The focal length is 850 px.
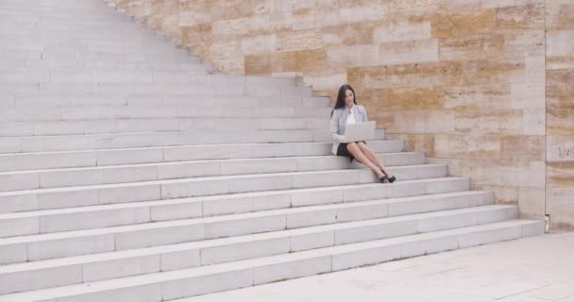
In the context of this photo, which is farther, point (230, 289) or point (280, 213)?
point (280, 213)

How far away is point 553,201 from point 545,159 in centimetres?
56

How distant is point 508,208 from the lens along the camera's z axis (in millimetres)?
11297

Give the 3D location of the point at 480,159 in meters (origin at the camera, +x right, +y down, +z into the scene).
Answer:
(2.69, 0.13, 11.80)

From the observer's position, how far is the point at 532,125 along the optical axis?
11.2 metres

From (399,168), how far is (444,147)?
105cm

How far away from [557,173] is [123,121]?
5.61 m

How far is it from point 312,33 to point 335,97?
3.97 feet

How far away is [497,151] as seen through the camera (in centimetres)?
1162

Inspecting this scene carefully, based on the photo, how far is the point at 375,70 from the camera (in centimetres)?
1296

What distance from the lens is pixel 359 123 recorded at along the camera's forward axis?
10.8m

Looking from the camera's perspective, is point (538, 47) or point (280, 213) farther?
point (538, 47)

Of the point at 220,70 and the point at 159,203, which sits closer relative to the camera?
the point at 159,203

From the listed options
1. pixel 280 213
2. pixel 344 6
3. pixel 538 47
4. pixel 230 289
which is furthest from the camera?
pixel 344 6

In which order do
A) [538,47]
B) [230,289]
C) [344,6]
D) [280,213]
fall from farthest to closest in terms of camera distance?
1. [344,6]
2. [538,47]
3. [280,213]
4. [230,289]

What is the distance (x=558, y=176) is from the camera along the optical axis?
11062mm

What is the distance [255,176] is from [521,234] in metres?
3.62

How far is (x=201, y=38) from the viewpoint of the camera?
15992mm

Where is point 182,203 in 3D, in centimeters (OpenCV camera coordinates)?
(-105, 53, 851)

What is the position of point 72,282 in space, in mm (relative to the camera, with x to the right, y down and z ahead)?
(-1764, 1082, 6949)

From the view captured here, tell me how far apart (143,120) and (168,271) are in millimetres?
3349

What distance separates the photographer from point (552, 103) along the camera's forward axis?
1108 cm

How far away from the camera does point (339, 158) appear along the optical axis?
11.0m
